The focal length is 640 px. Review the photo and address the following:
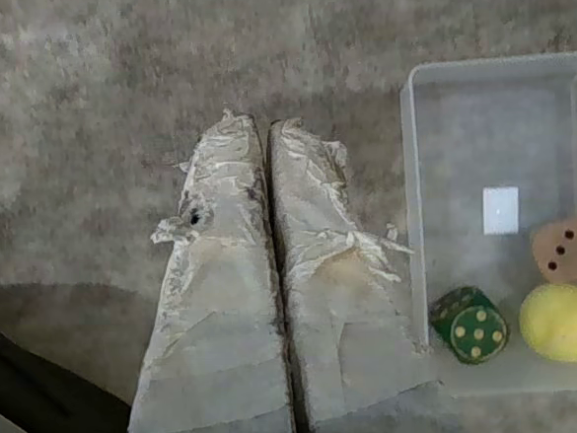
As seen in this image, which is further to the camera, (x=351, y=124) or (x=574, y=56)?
(x=351, y=124)

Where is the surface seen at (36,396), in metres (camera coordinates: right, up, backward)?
(-0.159, -0.113, -0.384)

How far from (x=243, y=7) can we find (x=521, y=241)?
329 millimetres

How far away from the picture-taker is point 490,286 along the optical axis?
60.5cm

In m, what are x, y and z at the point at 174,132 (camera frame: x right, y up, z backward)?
(-0.108, 0.078, -0.575)

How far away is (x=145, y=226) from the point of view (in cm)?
58.5

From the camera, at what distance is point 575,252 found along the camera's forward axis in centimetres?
54.4

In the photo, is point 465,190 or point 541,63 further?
point 465,190

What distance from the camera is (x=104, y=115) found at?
0.569 meters

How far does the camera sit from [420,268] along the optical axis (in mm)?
591

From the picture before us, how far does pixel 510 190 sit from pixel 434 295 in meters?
0.116

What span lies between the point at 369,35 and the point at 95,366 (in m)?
0.402

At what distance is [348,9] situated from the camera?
0.572 m

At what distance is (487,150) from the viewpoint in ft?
1.942

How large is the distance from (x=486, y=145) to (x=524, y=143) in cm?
3.3

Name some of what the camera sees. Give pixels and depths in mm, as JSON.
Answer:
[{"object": "brown die", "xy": [573, 251], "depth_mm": 545}, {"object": "green die", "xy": [468, 324], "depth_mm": 554}]

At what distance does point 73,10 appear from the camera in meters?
0.556
